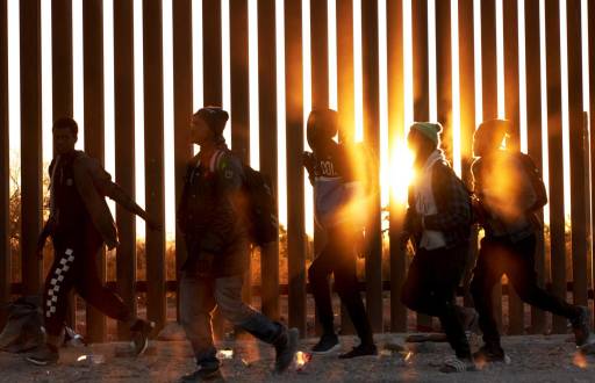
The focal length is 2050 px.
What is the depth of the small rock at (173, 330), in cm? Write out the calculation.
Edge pixels: (157, 335), (185, 335)
Actual span ≈ 18.7 cm
Span in the image = 185 − 157 = 28 px
Distance from the camera = focal length × actual span ÷ span in the image = 2050 × 18.7 ÷ 28 = 1369.1 cm
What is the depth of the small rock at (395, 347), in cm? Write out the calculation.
Edge pixels: (383, 345), (404, 349)
Actual span ≈ 13.6 cm
Span in the image = √((404 − 383)² + (349 − 345)²) = 21 px
Distance from the camera = focal length × actual span ÷ span in the image = 2050 × 13.6 ÷ 21 = 1327.6 cm
